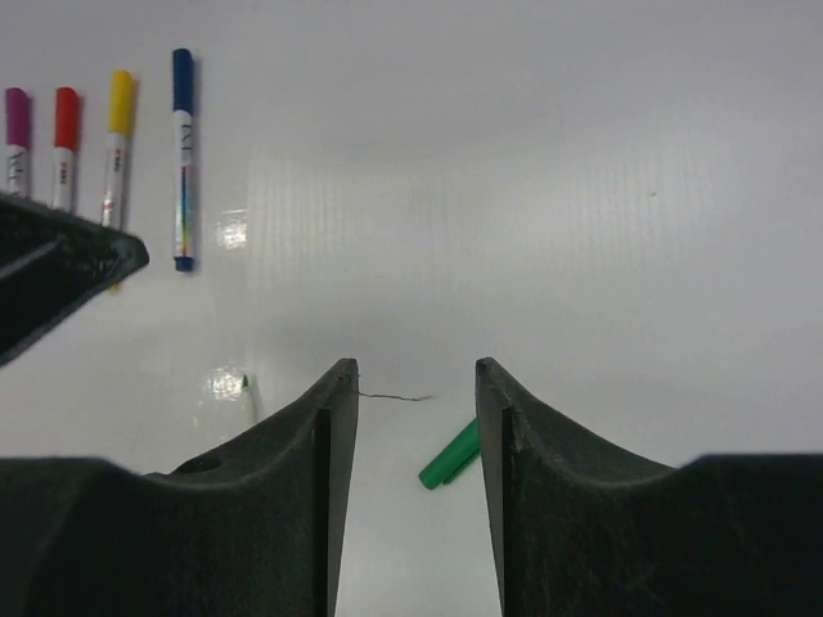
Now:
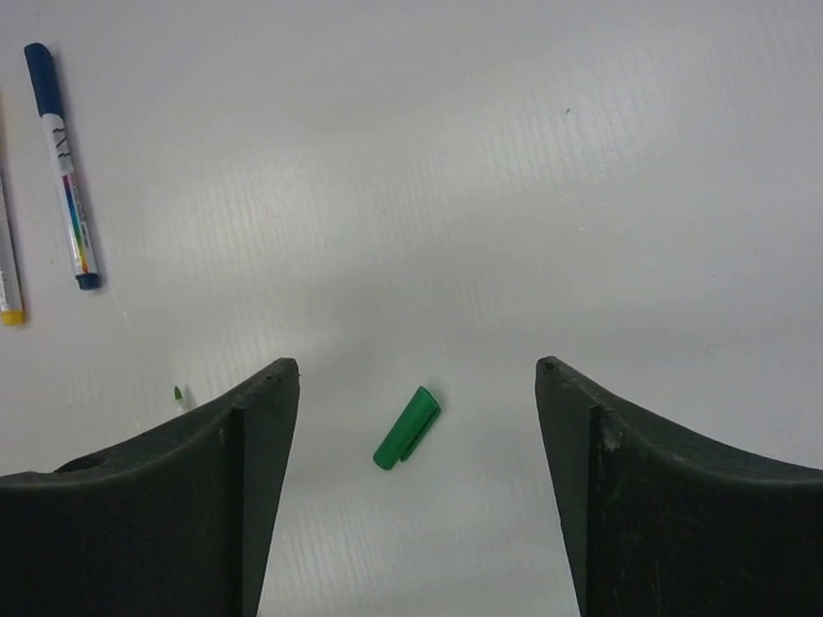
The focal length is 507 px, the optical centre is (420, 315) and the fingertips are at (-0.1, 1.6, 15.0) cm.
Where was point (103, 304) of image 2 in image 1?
[193, 287]
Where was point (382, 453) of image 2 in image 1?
[428, 472]
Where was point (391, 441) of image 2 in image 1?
[439, 463]
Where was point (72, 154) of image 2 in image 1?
[193, 149]
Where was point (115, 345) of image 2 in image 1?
[196, 326]
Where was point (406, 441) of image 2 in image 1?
[454, 466]
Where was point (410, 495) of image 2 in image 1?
[448, 517]
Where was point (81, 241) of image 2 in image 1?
[186, 226]
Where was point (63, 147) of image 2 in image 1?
[187, 141]
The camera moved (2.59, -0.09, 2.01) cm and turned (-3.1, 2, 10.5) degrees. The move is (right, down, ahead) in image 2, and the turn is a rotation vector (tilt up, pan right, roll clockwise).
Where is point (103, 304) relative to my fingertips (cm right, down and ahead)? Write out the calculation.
Match in image 1: (193, 287)
Lens distortion: small
Corrected for the turn = (193, 287) rotated by (3.1, -2, -10.5) degrees = (167, 303)
Shift in x = 167 - 103 = 64 px
Pixels from centre = 167 - 420 = -253 px
Depth = (focal length × move right - pixels from centre × move ahead) / shift = (507 × 2.59 - (-253) × 2.01) / 64 = (1313.13 - (-508.53)) / 64 = 1821.66 / 64 = 28.5 cm
Right of the camera ≈ -18.1 cm
Down from the camera ≈ -0.6 cm
Offset = (right, down, depth) - fingertips = (-18.1, -0.6, 28.5) - (-0.1, 1.6, 15.0) = (-18.0, -2.2, 13.5) cm
Is that point where the fingertips would close? no
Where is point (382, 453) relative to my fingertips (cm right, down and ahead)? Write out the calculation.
Match in image 1: (428, 472)
Lens distortion: small
Corrected for the turn = (428, 472) rotated by (3.1, -2, -10.5) degrees = (436, 440)
Shift in x = 436 - 382 = 54 px
Pixels from centre = 436 - 420 = 16 px
Depth = (focal length × move right - pixels from centre × move ahead) / shift = (507 × 2.59 - 16 × 2.01) / 54 = (1313.13 - 32.16) / 54 = 1280.97 / 54 = 23.7 cm
Right of the camera = (x - centre x) × depth / focal length = (382 - 420) × 23.7 / 507 = -1.8 cm
Down from the camera = (y - centre y) × depth / focal length = (453 - 315) × 23.7 / 507 = 6.5 cm
Offset = (right, down, depth) - fingertips = (-1.8, 6.5, 23.7) - (-0.1, 1.6, 15.0) = (-1.7, 4.9, 8.7) cm
Is that point where the fingertips would close? no
